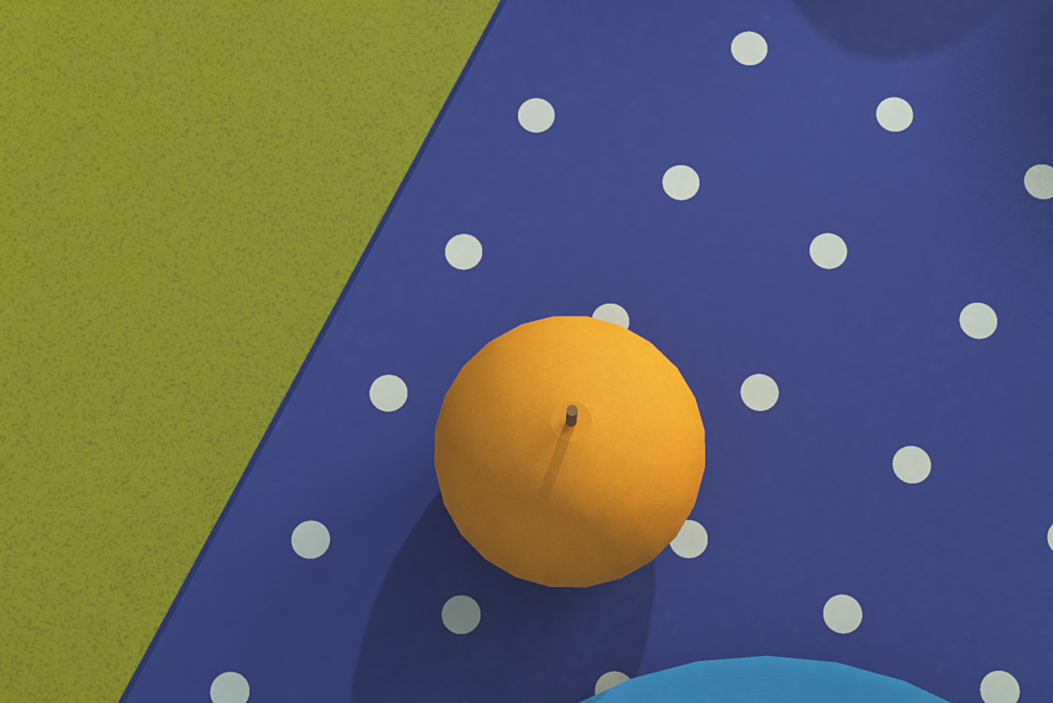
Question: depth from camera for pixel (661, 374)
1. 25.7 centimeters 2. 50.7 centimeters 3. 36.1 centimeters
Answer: 2. 50.7 centimeters

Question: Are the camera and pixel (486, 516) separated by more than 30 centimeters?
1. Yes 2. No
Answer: 1. Yes

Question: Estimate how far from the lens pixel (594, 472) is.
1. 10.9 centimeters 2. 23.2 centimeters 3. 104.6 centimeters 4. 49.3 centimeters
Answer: 4. 49.3 centimeters

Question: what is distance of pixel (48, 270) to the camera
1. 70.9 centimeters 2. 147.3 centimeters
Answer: 2. 147.3 centimeters

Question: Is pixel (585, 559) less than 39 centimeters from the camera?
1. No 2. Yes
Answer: 1. No

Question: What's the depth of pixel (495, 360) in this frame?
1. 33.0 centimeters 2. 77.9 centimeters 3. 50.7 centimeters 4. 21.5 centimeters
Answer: 3. 50.7 centimeters

